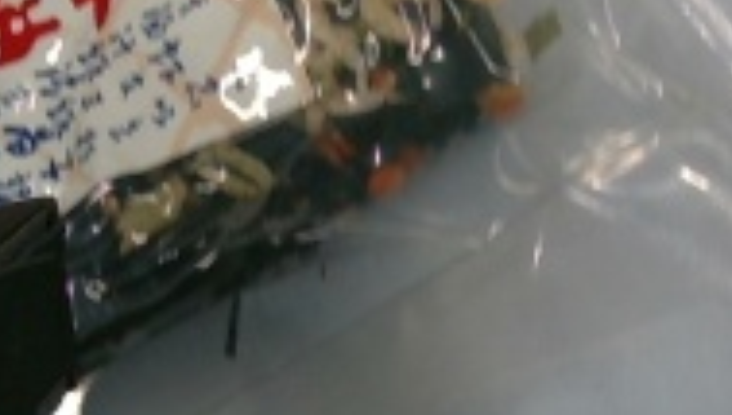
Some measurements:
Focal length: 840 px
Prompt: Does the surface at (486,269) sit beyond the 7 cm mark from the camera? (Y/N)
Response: Y

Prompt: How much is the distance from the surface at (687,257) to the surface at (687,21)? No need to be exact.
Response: approx. 4 cm

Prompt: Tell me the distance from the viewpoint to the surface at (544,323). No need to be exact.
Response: approx. 11 cm

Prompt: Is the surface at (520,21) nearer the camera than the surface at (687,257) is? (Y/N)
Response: N

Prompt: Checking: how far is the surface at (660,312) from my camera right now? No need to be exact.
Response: approx. 10 cm

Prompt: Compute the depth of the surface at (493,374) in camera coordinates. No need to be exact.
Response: approx. 11 cm

